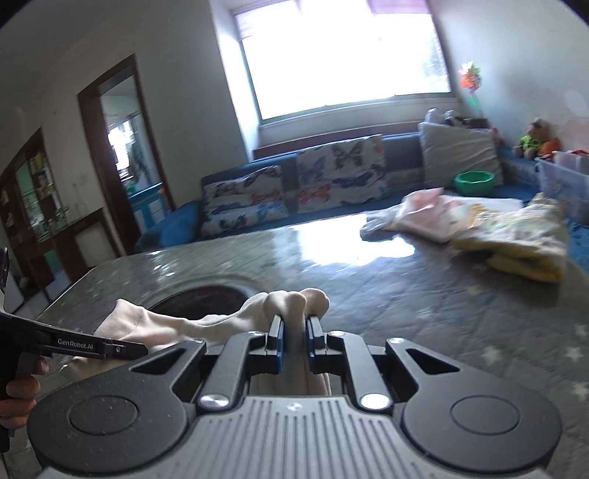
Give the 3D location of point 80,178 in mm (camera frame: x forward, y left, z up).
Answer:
(2235, 2353, 841)

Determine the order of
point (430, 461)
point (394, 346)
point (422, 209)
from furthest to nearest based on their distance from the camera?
point (422, 209), point (394, 346), point (430, 461)

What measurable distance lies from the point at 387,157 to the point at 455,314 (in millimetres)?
1727

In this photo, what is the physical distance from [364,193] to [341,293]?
1485 millimetres

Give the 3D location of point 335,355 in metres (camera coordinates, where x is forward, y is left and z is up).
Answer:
(0.091, -0.014, -0.035)

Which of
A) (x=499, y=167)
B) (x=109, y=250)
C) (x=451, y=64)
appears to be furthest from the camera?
(x=109, y=250)

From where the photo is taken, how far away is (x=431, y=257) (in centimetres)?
37.8

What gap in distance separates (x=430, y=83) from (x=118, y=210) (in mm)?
3548

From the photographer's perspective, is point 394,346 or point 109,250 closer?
point 394,346

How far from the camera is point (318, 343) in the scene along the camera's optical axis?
98mm

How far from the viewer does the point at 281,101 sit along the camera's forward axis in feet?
8.139

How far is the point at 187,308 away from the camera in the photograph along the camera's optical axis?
1.387 ft

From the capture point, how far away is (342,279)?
15.30 inches

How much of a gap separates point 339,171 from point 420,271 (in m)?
1.520

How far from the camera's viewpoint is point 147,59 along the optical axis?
5.505 feet

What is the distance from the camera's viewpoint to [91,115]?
199.7 centimetres

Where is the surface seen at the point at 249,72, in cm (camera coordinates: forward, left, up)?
(233.5, 46.1, 187.7)

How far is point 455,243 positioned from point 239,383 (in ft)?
1.301

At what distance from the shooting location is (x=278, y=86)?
2.411 meters

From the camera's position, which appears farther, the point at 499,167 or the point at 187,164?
the point at 187,164

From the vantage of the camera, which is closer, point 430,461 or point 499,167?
point 430,461

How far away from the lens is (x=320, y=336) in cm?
10.0

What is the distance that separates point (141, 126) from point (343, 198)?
3.751 metres
